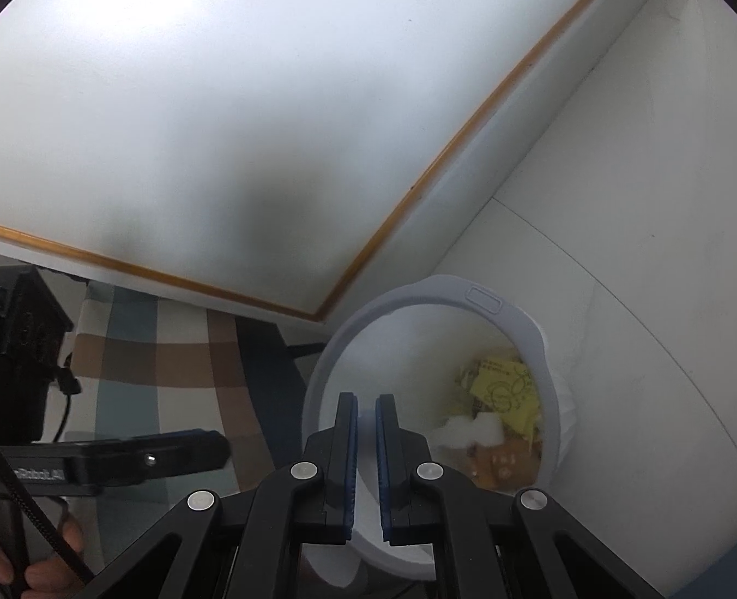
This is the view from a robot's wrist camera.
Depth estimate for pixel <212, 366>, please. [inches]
Around 12.5 inches.

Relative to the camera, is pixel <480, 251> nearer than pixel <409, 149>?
no

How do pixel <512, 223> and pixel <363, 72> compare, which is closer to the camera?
pixel <363, 72>

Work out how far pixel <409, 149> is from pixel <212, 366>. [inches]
Best guess: 11.6 inches.

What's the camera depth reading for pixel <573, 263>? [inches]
Roughly 12.1 inches from the viewpoint.

